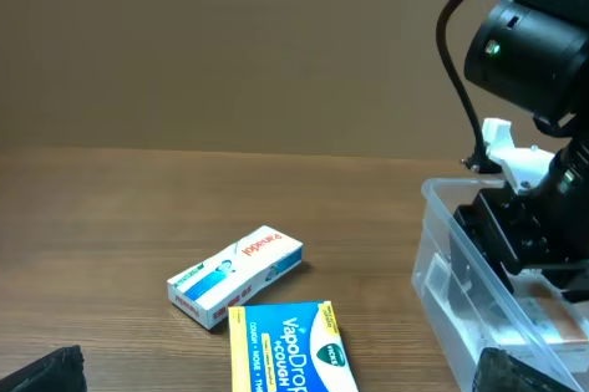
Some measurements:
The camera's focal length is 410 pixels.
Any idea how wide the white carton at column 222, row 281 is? About 4.6cm.
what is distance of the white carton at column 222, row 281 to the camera That's 32.8cm.
